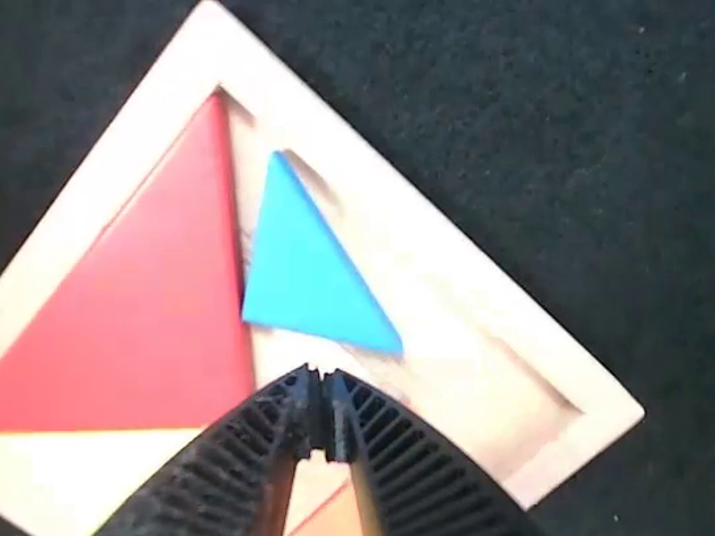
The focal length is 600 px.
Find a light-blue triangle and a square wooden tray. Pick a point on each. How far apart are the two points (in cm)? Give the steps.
Light-blue triangle: at (305, 269), depth: about 13.2 cm
Square wooden tray: at (435, 248), depth: about 13.0 cm
Gap in the image plane: about 2.9 cm
Depth gap = 13.2 - 13.0 = 0.2 cm
Total distance = sqrt(gap in the image plane^2 + depth gap^2) = sqrt(2.9^2 + 0.2^2) = 2.9 cm
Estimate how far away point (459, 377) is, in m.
0.142
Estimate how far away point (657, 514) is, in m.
0.154
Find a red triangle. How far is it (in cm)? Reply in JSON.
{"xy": [134, 317], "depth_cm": 13.4}
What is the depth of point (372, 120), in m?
0.121
